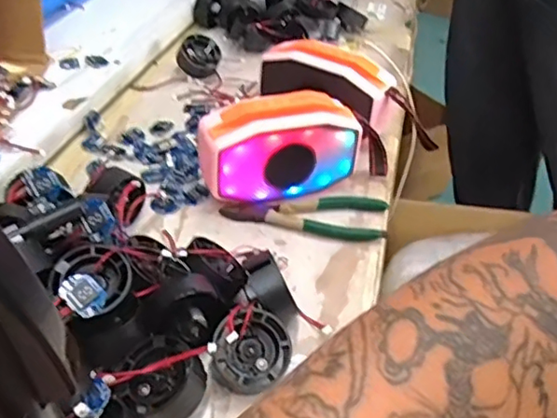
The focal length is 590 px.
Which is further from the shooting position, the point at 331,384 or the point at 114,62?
the point at 114,62

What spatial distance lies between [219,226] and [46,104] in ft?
0.776

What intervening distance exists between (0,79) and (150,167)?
190 millimetres

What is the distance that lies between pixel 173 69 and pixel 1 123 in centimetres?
25.1

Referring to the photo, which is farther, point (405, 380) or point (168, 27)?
point (168, 27)

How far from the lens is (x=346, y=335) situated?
0.649 ft

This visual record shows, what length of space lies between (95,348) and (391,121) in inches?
16.61

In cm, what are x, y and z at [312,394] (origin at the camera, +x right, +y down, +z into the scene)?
(1.0, 5.4, 17.4)

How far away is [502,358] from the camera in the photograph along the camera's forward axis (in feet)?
0.600

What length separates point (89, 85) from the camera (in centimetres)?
65.1

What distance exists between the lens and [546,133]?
1183 millimetres

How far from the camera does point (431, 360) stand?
0.590ft

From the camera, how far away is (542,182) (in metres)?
1.317

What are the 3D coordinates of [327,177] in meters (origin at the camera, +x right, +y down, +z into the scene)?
(0.047, -0.030, 0.577)

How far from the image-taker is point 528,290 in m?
0.198

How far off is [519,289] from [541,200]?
127.4 centimetres

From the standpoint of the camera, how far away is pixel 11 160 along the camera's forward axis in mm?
536

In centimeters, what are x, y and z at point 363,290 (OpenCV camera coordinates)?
(7.0, 6.7, 48.8)

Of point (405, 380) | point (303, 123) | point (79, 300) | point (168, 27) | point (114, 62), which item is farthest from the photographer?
point (168, 27)

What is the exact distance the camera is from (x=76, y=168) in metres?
0.594

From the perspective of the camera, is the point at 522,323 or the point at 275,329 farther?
the point at 275,329

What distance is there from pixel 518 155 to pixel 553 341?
1234 millimetres

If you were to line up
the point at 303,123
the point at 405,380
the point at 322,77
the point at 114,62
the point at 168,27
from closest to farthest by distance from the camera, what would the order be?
the point at 405,380
the point at 303,123
the point at 322,77
the point at 114,62
the point at 168,27
